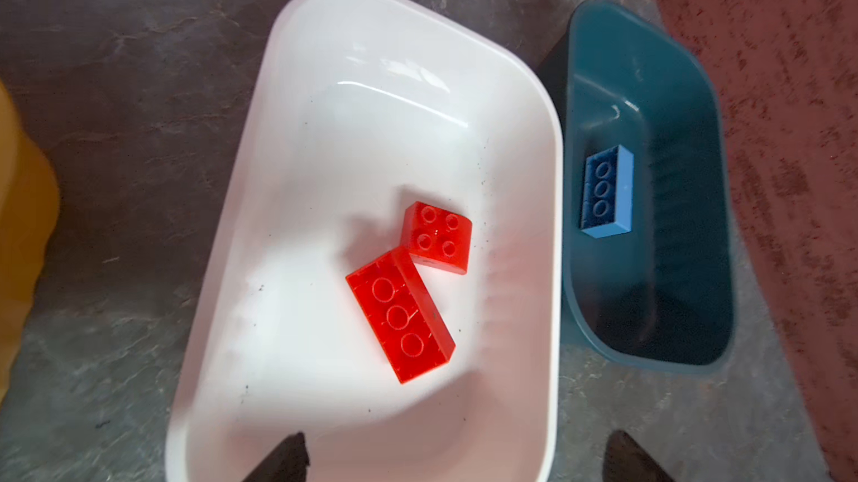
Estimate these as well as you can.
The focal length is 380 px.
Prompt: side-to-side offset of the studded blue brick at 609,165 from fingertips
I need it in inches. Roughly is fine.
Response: 5 in right

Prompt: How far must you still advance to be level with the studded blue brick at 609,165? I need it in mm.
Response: 230 mm

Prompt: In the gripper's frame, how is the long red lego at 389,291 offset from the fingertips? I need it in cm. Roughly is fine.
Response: 3 cm left, 3 cm down, 11 cm forward

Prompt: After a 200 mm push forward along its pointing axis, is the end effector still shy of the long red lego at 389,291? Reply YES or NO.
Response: NO

